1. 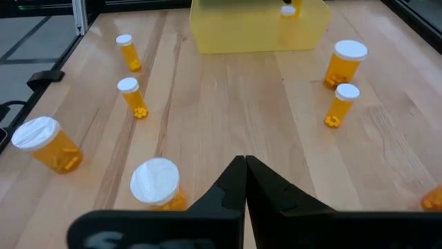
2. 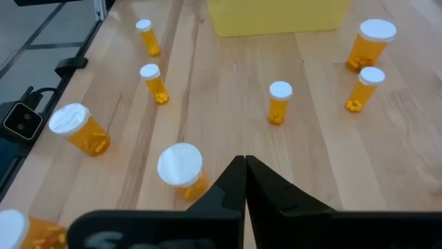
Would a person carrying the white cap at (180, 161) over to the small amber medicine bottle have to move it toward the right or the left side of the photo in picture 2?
right
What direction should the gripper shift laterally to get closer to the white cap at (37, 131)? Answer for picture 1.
left
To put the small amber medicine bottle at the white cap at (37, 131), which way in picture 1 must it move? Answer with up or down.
up
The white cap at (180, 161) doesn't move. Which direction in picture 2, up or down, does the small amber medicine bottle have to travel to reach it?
down
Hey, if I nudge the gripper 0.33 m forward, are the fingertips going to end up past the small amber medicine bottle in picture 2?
yes
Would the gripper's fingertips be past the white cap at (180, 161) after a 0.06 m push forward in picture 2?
no
